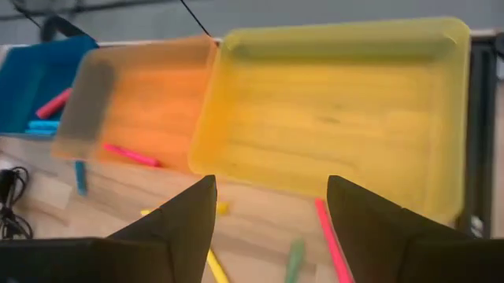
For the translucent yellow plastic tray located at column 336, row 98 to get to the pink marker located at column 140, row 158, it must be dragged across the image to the left.
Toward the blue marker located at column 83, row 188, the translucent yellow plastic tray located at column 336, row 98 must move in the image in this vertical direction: down.
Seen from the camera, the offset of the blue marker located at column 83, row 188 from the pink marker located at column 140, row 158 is 11.3 cm left, 5.3 cm down and 3.4 cm forward.
